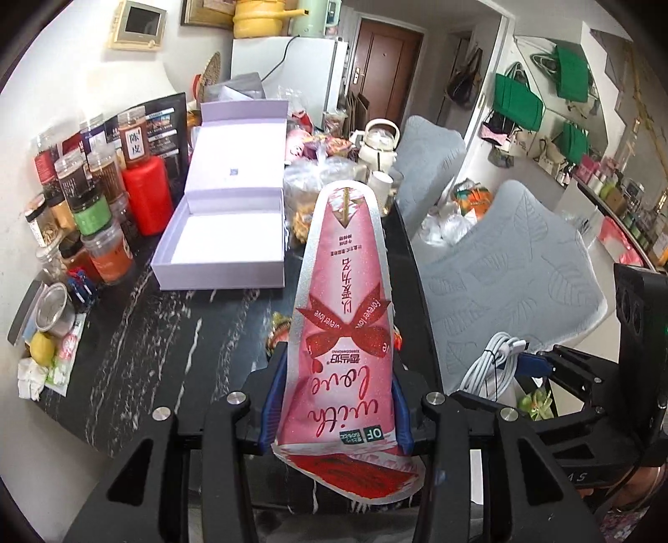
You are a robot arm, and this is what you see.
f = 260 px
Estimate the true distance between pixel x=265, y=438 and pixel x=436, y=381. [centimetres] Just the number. 34.4
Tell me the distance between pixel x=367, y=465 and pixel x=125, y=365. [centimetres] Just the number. 37.3
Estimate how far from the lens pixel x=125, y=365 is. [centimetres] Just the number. 27.0
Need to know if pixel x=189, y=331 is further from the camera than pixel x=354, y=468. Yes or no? yes
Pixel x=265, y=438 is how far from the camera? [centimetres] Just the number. 6.6
